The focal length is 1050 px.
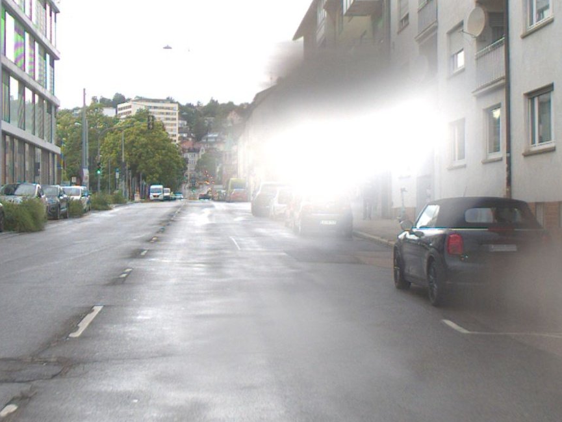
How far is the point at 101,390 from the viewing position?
25.7ft

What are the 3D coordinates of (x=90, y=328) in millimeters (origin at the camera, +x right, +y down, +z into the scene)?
(-2030, 1186, 11139)

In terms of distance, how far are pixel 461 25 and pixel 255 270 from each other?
16.3 meters

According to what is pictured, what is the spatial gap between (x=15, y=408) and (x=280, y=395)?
6.24 feet

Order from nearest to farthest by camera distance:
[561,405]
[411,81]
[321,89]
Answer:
1. [561,405]
2. [411,81]
3. [321,89]

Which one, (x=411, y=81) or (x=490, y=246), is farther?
(x=411, y=81)

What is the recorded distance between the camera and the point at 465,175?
31885 millimetres

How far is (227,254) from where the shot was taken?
23081 mm

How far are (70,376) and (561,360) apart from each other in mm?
4473

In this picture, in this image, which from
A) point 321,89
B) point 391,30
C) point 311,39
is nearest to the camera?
point 391,30

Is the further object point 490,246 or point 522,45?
point 522,45

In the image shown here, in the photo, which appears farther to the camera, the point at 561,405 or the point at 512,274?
the point at 512,274

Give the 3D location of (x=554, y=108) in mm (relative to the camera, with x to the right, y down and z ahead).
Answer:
(6219, -2220, 24140)

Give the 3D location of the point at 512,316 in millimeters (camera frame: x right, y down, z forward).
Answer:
(2932, 1268, 13453)

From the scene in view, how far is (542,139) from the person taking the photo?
25.1 meters

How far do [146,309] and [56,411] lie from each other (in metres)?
5.79

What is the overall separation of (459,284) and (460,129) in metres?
19.7

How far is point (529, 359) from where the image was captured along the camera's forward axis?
989 cm

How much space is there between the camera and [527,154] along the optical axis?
25.8m

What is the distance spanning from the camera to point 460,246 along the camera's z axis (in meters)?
14.2

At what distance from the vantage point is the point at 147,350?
381 inches

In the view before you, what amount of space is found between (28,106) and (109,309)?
191 ft

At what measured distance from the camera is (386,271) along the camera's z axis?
1946 cm
